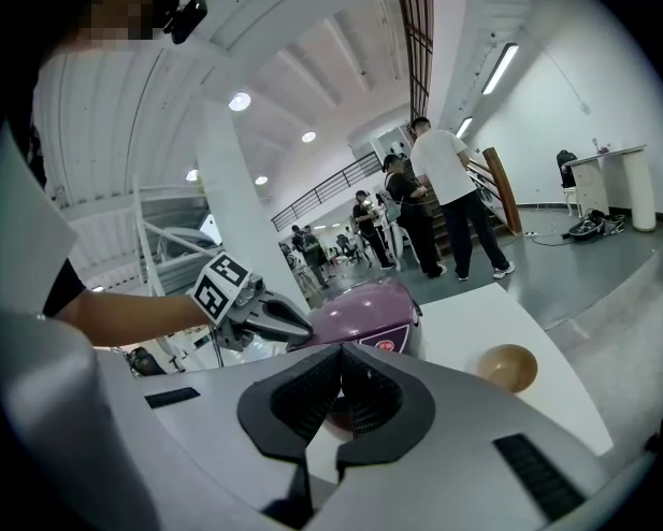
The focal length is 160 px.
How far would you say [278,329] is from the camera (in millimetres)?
231

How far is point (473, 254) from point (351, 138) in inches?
248.78

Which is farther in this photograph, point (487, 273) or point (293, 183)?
point (293, 183)

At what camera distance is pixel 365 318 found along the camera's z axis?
0.809ft

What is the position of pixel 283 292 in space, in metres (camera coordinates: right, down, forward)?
(-0.300, 0.170, 0.983)

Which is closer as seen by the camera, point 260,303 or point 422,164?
point 260,303

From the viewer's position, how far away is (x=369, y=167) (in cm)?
564.9

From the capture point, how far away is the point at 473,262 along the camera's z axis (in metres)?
1.56

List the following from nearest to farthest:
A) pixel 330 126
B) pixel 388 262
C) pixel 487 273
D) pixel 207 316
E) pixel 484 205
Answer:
pixel 207 316
pixel 484 205
pixel 487 273
pixel 388 262
pixel 330 126

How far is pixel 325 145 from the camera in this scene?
5849 millimetres

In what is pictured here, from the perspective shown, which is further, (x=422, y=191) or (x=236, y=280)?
(x=422, y=191)

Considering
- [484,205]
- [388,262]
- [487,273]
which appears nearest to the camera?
[484,205]

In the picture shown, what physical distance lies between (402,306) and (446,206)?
1.47 metres

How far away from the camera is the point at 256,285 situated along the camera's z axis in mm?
261

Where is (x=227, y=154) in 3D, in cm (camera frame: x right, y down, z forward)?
(-71.4, -74.6, 87.4)

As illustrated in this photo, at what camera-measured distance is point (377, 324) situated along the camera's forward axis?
22.5 centimetres

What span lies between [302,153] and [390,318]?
25.674ft

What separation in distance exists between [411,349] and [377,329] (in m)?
0.05

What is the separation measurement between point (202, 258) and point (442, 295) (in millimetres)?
2028

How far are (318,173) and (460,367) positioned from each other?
7.35 meters

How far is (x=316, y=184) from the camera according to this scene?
6431mm

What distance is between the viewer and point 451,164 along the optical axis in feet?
3.27

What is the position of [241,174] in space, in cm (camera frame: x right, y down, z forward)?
(-61.3, -60.6, 93.9)
